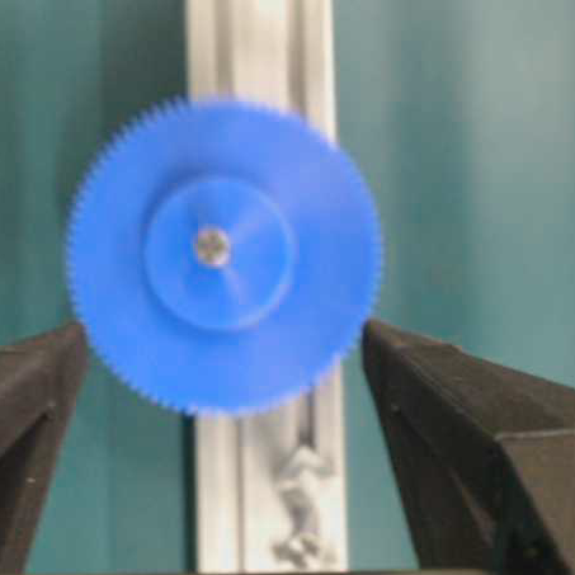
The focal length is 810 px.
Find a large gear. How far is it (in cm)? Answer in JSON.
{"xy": [226, 250], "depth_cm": 29.1}
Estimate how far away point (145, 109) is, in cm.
38.6
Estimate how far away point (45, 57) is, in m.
0.394
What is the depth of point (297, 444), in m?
0.341
